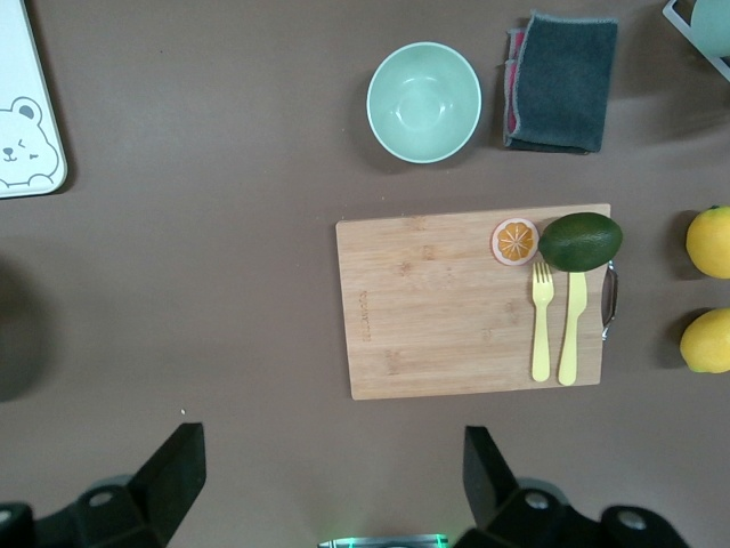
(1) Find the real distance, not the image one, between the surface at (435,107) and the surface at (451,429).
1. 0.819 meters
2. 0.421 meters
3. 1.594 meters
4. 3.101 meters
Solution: 2
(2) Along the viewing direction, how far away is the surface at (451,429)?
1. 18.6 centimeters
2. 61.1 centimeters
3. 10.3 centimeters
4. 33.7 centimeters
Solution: 2
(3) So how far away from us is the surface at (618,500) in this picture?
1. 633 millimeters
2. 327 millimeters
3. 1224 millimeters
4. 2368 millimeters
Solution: 1
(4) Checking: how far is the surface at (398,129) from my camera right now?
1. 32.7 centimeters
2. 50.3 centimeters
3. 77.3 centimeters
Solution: 2
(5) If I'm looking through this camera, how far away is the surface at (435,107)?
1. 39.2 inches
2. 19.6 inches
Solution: 2
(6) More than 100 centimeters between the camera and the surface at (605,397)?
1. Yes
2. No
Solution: 2
